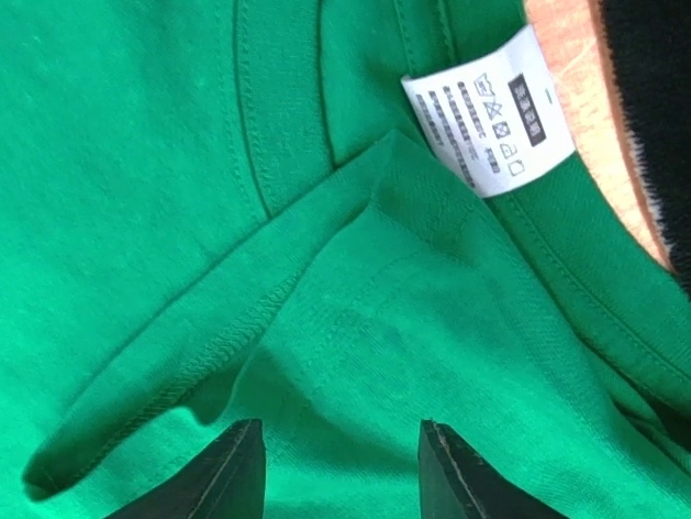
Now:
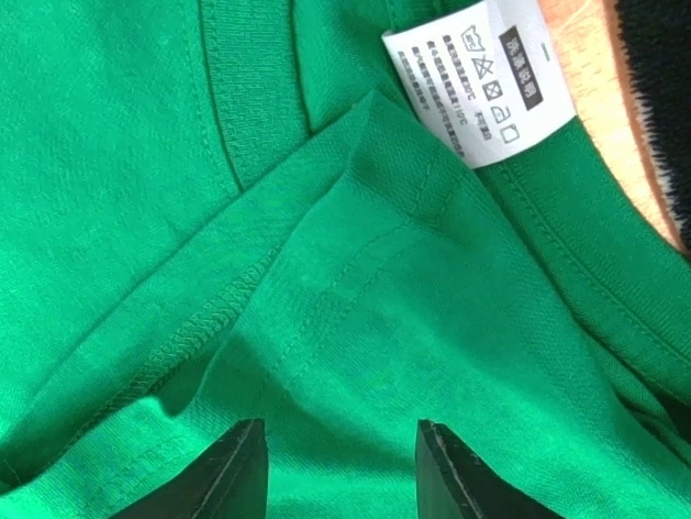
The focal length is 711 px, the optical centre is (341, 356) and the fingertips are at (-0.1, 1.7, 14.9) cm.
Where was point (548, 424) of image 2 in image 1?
[551, 429]
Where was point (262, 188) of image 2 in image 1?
[289, 215]
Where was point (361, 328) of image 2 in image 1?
[379, 342]
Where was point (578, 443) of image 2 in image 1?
[578, 446]
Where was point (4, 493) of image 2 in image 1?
[45, 498]
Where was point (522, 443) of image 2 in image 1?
[526, 446]
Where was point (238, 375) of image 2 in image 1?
[265, 386]
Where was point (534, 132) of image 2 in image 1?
[538, 166]
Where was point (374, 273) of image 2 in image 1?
[391, 292]
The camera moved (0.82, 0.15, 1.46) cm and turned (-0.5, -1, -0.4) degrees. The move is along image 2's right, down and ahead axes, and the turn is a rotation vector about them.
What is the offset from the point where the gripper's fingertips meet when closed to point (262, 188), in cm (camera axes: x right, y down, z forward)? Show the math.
Match in image 1: (289, 215)
Lens distortion: small
Corrected for the turn = (289, 215) rotated by (0.5, 1, 0.4) degrees = (302, 208)
Parallax in x = 302 - 262 = 40 px
Pixels from centre = 302 - 341 = -39 px
Depth = (focal length × move right - pixels from centre × move ahead) / parallax = (711 × 0.82 - (-39) × 1.46) / 40 = (583.02 - (-56.94)) / 40 = 639.96 / 40 = 16.0 cm
Right of the camera = (x - centre x) × depth / focal length = (262 - 341) × 16.0 / 711 = -1.8 cm
Down from the camera = (y - centre y) × depth / focal length = (188 - 356) × 16.0 / 711 = -3.8 cm
Offset = (right, down, depth) - fingertips = (-1.8, -3.8, 16.0) - (-0.1, 1.7, 14.9) = (-1.7, -5.5, 1.1) cm
Is that point where the fingertips would close? no
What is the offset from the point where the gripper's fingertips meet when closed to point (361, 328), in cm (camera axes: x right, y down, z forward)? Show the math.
Match in image 1: (379, 342)
Lens distortion: small
Corrected for the turn = (379, 342) rotated by (0.5, 1, 0.4) degrees = (392, 336)
Parallax in x = 392 - 361 = 31 px
Pixels from centre = 392 - 341 = 51 px
Depth = (focal length × move right - pixels from centre × move ahead) / parallax = (711 × 0.82 - 51 × 1.46) / 31 = (583.02 - 74.46) / 31 = 508.56 / 31 = 16.4 cm
Right of the camera = (x - centre x) × depth / focal length = (361 - 341) × 16.4 / 711 = 0.5 cm
Down from the camera = (y - centre y) × depth / focal length = (328 - 356) × 16.4 / 711 = -0.6 cm
Offset = (right, down, depth) - fingertips = (0.5, -0.6, 16.4) - (-0.1, 1.7, 14.9) = (0.6, -2.3, 1.5) cm
Is that point where the fingertips would close? no
